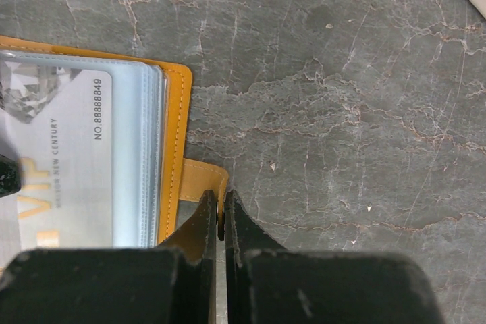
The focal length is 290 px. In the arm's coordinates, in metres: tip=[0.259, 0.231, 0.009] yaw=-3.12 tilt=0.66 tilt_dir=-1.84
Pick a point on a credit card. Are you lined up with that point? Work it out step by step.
Credit card: at (54, 155)
Spot straight below the gripper: (219, 191)
Gap right in the image: about -0.072 m
Gap up in the image: about 0.027 m
Image right, in the arm's axes = (cos(yaw), sin(yaw)) = (cos(-3.12), sin(-3.12)) = (-1.000, -0.022)
Image up, in the arm's axes = (-sin(yaw), cos(yaw)) = (0.022, -1.000)
Move = gap right * image right + gap up * image up = -0.072 * (-1.000, -0.022) + 0.027 * (0.022, -1.000) = (0.073, -0.025) m
New position = tip + move = (0.259, 0.231) + (0.073, -0.025) = (0.332, 0.206) m
Distance to move = sqrt(0.073^2 + (-0.025)^2) = 0.077 m
Lined up (within 0.02 m)? 0.077 >= 0.02, so no
